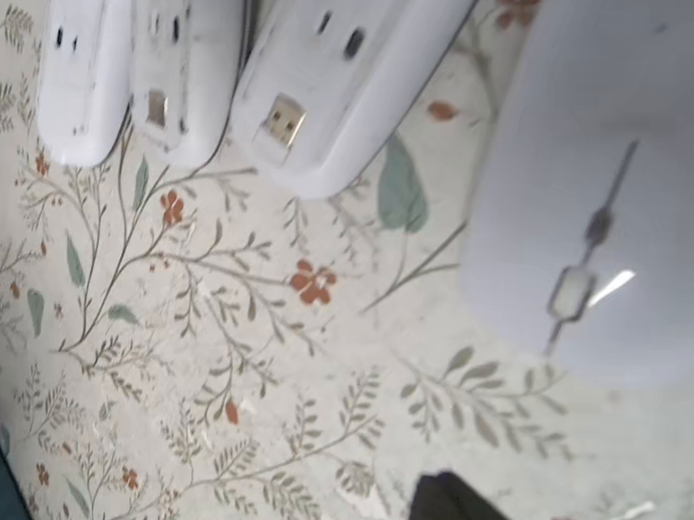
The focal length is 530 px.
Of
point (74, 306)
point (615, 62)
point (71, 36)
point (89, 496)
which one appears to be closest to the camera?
point (615, 62)

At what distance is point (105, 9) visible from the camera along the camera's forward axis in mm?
200

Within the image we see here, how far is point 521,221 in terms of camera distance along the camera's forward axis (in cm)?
16.3

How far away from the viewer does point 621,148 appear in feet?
0.490

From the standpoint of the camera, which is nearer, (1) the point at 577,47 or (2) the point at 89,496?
(1) the point at 577,47

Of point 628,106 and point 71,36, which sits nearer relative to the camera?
point 628,106

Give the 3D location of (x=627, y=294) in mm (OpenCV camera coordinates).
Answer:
(62, 6, 158)

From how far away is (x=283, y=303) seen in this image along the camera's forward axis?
230 mm

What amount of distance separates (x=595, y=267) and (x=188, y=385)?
0.185m

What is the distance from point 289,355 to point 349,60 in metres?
0.120

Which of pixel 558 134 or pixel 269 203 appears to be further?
pixel 269 203

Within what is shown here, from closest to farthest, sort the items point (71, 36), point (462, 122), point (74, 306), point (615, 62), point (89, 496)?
point (615, 62) → point (462, 122) → point (71, 36) → point (74, 306) → point (89, 496)

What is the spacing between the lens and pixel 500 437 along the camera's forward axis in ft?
0.679

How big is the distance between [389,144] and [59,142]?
15.5cm

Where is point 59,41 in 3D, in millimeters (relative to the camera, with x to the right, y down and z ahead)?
(-133, -96, 217)

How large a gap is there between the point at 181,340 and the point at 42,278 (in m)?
0.121

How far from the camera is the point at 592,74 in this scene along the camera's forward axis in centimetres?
14.8

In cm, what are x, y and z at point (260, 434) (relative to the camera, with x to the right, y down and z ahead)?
(-4.2, 7.4, 25.3)

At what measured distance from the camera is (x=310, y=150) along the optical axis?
180mm

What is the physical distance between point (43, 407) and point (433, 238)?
29.2 cm

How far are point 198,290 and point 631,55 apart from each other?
0.178m

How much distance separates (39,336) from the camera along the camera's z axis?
0.322 metres

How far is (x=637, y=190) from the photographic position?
5.92 inches
